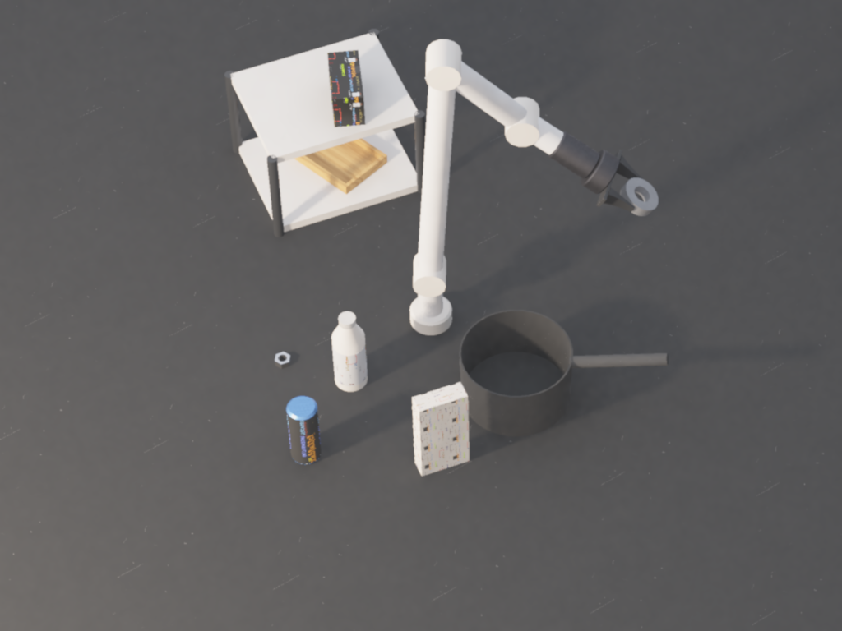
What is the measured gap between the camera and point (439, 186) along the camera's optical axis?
4.76 m

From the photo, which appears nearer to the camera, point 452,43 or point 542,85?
point 452,43

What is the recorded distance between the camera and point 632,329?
504.5 cm

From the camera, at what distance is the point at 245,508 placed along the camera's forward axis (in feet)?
15.76

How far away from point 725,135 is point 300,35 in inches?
34.73

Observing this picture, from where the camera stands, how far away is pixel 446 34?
218.62 inches

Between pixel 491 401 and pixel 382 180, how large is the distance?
63.6cm

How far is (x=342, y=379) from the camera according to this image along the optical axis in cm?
494.8

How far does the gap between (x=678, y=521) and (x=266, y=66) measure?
119.3 cm

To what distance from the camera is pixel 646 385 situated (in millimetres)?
4959

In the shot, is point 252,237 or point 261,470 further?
point 252,237

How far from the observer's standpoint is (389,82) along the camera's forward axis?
16.997ft

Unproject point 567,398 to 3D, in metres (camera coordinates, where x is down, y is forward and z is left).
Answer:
(0.146, 4.906, -0.260)

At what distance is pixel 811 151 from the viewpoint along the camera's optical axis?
5320 mm

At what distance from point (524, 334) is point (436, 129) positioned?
498 mm

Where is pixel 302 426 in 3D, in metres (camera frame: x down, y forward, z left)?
(0.192, 4.777, 0.205)

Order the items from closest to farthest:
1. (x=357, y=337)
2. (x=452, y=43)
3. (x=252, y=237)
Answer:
(x=452, y=43)
(x=357, y=337)
(x=252, y=237)
